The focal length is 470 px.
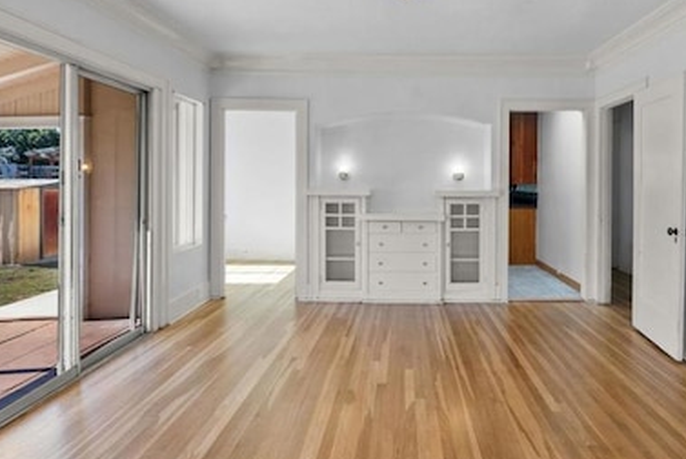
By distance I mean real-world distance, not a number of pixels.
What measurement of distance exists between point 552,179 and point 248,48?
4.23 metres

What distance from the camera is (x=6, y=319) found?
4.66 meters

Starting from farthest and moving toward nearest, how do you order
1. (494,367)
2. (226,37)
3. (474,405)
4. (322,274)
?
(322,274)
(226,37)
(494,367)
(474,405)

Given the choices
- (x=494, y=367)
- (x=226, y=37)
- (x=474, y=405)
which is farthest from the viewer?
(x=226, y=37)

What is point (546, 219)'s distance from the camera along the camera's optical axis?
20.8 feet

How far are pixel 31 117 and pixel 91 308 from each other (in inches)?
64.7

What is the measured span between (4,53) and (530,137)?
6202mm

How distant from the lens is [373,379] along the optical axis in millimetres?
3155

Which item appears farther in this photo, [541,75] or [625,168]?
[625,168]

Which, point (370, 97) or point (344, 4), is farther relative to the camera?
point (370, 97)

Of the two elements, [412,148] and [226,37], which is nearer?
[226,37]

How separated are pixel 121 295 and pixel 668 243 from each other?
447cm

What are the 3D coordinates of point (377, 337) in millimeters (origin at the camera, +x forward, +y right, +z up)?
(3978, 324, -861)

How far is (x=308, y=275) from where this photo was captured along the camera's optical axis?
17.2ft

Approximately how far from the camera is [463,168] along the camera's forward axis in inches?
212

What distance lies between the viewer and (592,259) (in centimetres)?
468

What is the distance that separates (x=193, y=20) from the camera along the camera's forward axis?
395 cm

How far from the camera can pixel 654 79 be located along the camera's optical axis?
3.41 metres

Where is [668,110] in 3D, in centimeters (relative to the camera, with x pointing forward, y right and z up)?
(307, 242, 88)

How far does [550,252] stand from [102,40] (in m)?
5.55

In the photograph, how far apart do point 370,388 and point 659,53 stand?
11.0 ft

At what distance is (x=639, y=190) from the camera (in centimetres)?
360

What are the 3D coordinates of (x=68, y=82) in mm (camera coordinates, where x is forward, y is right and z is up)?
(3247, -1702, 958)
